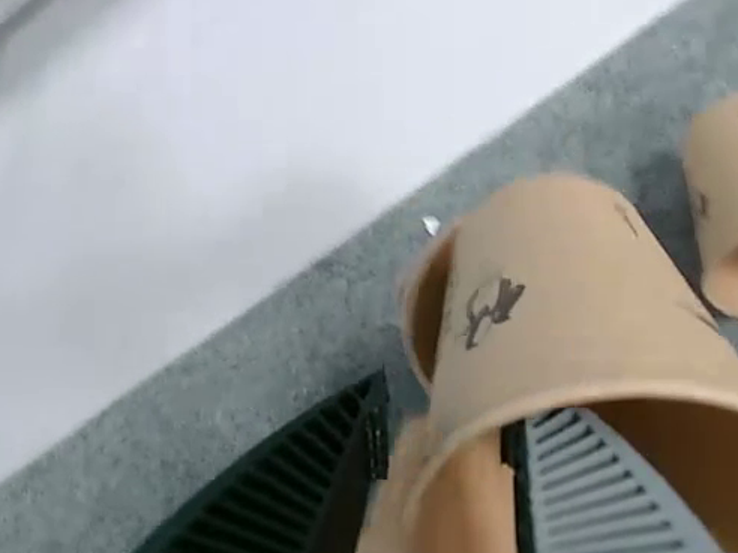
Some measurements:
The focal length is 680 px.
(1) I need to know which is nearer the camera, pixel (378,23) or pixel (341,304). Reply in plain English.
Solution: Looks like pixel (378,23).
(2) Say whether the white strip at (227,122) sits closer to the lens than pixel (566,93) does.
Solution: Yes.
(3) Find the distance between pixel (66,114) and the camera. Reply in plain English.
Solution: Depth: 32.9 cm.
